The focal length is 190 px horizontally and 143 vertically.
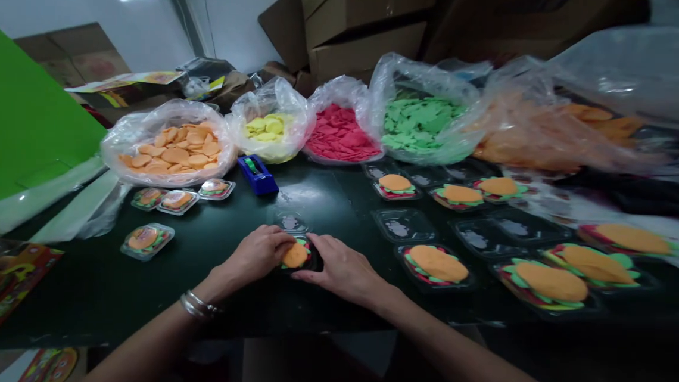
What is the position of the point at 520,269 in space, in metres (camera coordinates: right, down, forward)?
(0.234, 0.146, 0.371)

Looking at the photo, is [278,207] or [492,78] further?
[492,78]

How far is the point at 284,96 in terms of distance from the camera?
563 millimetres

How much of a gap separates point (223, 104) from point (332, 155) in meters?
0.789

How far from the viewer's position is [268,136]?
1.946 feet

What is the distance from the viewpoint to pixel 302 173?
554mm

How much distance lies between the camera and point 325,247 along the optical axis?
0.298m

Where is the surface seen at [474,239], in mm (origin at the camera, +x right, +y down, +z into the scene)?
(217, 114, 435)

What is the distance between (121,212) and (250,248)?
1.343ft

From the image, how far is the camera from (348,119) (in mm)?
715

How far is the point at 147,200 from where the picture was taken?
1.054 feet

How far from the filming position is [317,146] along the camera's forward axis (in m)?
0.550

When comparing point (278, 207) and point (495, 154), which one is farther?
point (495, 154)

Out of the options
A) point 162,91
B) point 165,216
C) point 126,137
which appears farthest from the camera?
point 162,91

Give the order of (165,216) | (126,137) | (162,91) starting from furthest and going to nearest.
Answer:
(162,91), (126,137), (165,216)

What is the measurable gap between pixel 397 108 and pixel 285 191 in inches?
18.81

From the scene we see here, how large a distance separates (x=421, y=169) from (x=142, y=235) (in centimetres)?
67.1

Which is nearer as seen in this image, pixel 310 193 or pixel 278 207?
pixel 278 207

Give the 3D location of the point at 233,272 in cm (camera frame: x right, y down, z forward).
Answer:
(-12.9, 13.8, 20.5)

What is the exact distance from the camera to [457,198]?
19.01 inches

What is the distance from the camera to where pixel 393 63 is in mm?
585

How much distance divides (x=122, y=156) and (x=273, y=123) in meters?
0.494

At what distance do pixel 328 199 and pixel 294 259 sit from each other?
211 millimetres
